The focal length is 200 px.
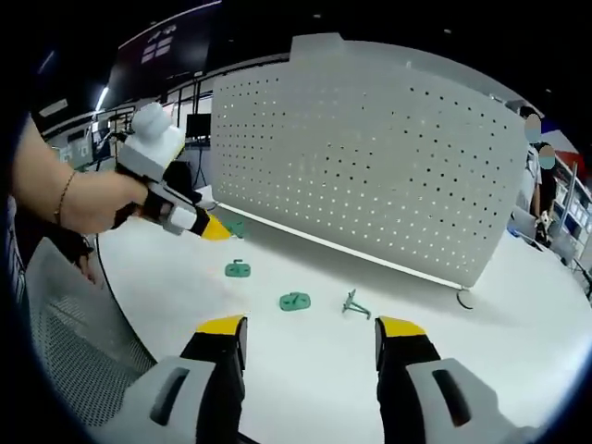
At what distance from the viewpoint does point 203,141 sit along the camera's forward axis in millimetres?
2487

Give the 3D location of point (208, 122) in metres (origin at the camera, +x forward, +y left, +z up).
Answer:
(2.402, 1.510, 1.600)

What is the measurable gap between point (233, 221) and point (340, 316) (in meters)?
0.342

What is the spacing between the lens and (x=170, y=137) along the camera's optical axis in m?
0.153

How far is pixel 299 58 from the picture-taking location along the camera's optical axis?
0.897 feet

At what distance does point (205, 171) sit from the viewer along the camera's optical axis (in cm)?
220.4

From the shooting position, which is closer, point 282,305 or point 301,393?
point 301,393

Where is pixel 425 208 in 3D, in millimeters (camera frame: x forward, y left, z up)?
(295, -205, 32)

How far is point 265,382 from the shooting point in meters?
0.163

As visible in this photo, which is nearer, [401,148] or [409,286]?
[401,148]

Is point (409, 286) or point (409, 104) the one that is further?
point (409, 286)

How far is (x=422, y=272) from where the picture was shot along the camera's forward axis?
0.342 meters

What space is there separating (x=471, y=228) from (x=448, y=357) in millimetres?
223

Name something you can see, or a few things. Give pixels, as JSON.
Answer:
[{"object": "white table", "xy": [518, 351]}]

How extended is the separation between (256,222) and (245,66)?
448.9 cm

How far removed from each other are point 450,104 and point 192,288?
0.510m

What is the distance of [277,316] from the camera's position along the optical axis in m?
0.250

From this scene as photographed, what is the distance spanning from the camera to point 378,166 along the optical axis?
306 millimetres
